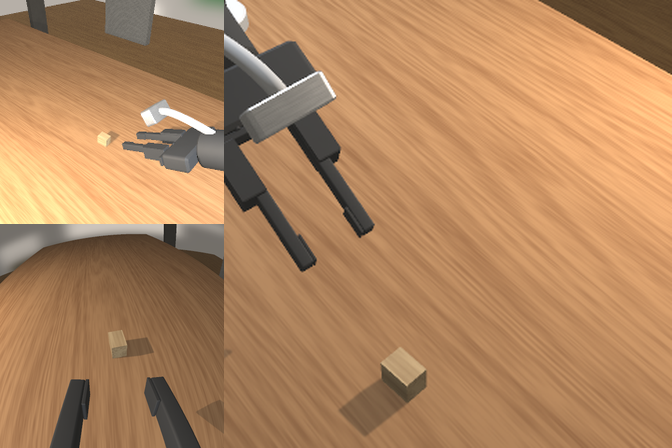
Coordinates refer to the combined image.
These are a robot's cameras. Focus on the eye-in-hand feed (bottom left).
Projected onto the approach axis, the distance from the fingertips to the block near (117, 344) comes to 3.8 in.
